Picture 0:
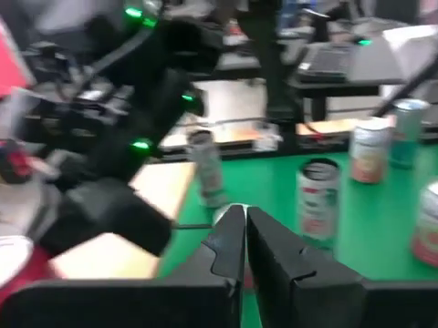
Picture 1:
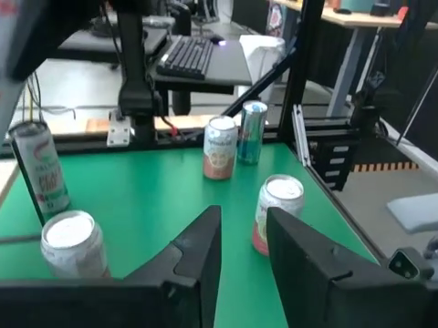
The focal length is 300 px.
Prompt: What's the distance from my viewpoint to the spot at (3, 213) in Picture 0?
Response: 90.5 inches

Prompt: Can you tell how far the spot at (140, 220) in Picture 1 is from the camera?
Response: 20.3 inches

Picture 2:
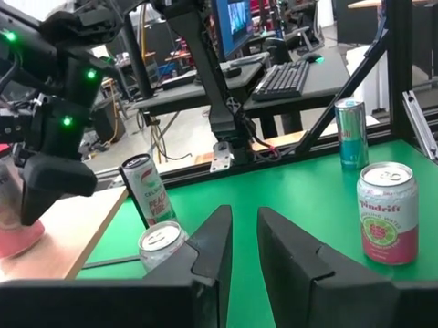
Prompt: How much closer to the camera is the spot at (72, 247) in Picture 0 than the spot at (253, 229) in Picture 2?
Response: 11.2 inches

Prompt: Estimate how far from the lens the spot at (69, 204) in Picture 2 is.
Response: 18.4 inches

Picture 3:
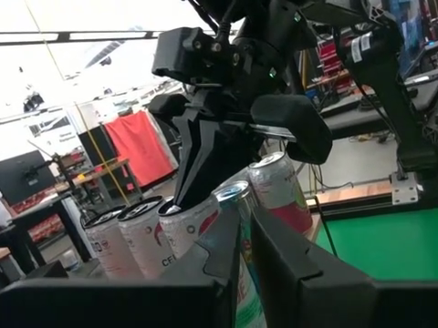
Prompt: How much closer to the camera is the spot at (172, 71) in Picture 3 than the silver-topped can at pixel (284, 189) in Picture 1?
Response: 7.8 inches

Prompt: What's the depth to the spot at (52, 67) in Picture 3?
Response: 184.3 inches

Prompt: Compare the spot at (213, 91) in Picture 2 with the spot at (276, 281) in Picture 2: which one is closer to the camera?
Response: the spot at (276, 281) in Picture 2

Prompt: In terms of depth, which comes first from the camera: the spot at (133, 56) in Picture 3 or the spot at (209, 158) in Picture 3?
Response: the spot at (209, 158) in Picture 3

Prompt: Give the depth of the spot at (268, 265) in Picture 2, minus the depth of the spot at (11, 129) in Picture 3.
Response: -169.7 inches

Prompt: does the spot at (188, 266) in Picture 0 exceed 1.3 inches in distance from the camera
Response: yes

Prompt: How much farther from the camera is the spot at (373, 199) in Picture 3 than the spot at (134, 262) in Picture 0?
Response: 15.8 inches

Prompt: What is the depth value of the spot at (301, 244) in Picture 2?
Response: 2.9 inches

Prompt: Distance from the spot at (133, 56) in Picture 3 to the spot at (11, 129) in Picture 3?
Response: 91.2 inches

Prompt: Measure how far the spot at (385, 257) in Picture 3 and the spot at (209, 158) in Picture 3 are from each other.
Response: 18.5 inches

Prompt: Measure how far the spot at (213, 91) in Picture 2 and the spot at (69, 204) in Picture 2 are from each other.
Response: 13.9 inches

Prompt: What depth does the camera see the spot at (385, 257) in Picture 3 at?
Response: 21.2 inches

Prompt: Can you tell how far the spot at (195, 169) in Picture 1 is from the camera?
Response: 25.6 inches

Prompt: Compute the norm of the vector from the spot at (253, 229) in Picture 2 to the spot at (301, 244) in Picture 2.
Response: 17.9 inches

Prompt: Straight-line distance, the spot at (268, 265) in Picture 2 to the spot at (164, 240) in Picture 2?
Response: 11.2 inches

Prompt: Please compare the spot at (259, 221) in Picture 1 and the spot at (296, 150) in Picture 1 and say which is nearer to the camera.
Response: the spot at (259, 221) in Picture 1

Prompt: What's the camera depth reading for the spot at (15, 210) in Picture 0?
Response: 90.8 inches

